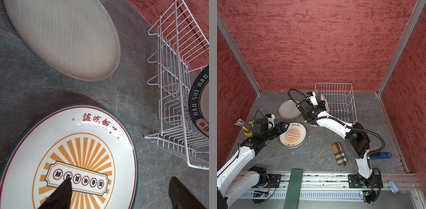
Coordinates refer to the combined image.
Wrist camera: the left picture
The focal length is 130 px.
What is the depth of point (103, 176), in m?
0.223
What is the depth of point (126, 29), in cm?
37.5
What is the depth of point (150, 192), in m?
0.306
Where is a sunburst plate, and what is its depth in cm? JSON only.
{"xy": [67, 166], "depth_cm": 18.8}
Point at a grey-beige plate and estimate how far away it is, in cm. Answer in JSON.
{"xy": [66, 36], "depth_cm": 23.2}
